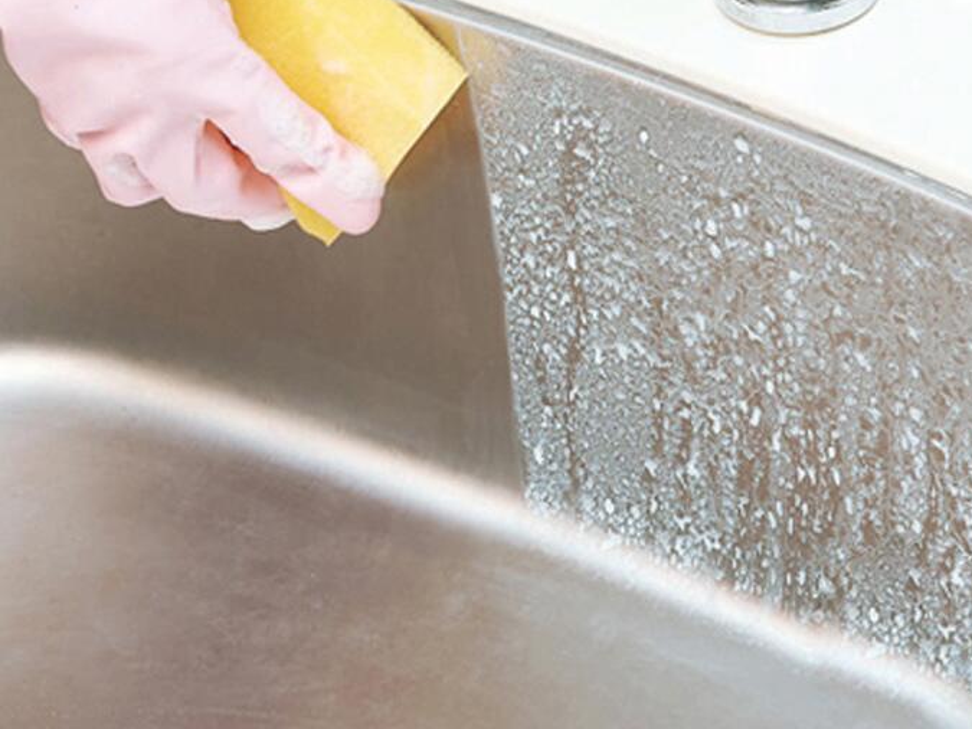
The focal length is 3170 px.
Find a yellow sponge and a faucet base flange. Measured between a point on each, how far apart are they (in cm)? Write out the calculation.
Yellow sponge: pixel (337, 52), depth ≈ 105.0 cm
Faucet base flange: pixel (797, 9), depth ≈ 101.8 cm
Offset across the image ≈ 15.1 cm
Depth offset = 105.0 - 101.8 = 3.2 cm
Straight-line distance = √(offset across the image² + depth offset²) = √(15.1² + 3.2²) = 15.4 cm
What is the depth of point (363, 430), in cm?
119.6
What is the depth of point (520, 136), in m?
1.079
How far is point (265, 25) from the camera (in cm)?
105.0
